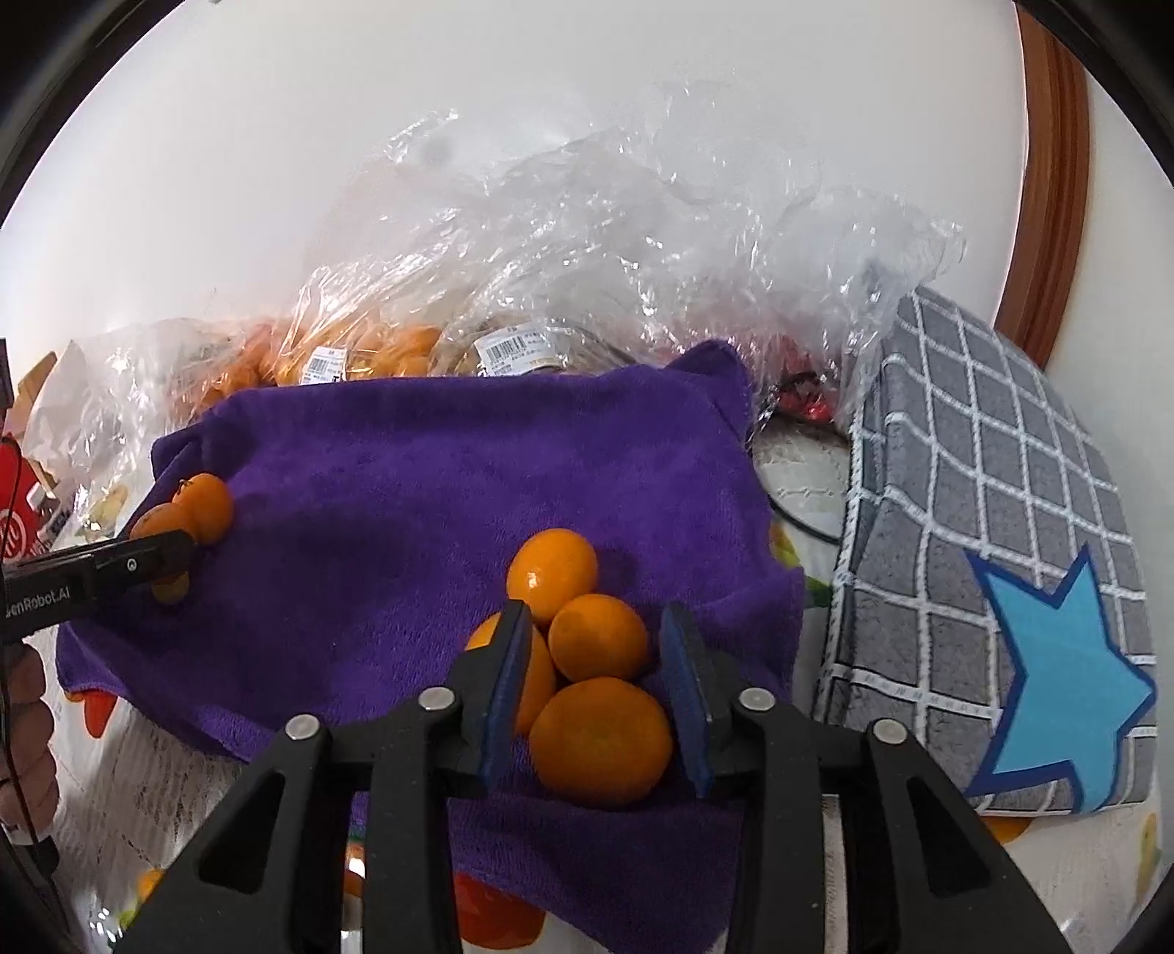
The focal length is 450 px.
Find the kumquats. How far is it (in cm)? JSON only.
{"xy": [588, 660], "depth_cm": 13.1}
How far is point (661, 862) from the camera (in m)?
0.08
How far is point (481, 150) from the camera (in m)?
0.27
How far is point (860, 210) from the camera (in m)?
0.17
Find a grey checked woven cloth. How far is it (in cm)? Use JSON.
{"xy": [975, 470], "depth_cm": 17.7}
